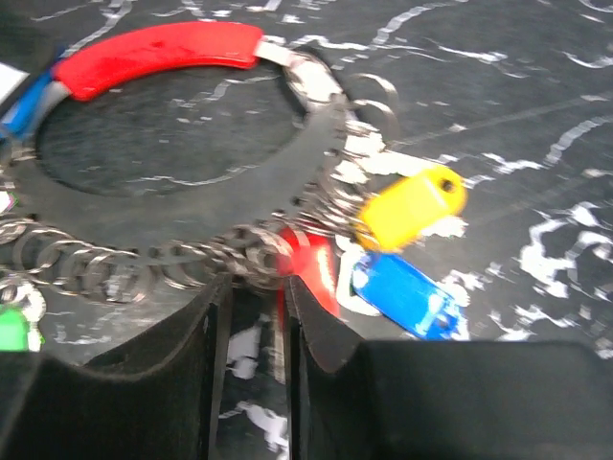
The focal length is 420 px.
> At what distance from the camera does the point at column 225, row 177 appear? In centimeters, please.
16.4 cm
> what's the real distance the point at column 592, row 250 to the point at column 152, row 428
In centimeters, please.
19.0 cm
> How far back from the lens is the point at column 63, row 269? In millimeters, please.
152 mm
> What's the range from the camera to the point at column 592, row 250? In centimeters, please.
18.4 cm
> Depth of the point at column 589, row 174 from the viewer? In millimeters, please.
187 mm
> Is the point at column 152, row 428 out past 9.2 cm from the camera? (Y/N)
N
